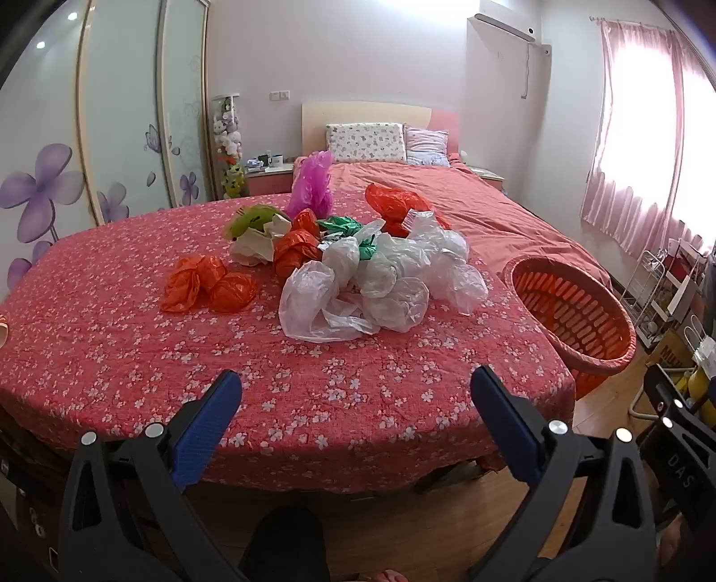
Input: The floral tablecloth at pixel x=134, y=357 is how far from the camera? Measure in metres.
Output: 0.218 m.
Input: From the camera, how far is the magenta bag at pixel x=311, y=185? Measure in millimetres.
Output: 407 mm.
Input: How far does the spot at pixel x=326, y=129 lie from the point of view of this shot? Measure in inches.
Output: 80.1 in.
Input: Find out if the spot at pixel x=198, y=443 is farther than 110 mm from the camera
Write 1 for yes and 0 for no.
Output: 0
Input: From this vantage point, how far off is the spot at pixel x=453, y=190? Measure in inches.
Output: 65.0 in.
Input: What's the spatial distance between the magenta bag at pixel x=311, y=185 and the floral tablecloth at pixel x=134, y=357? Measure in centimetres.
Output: 34.6 cm.
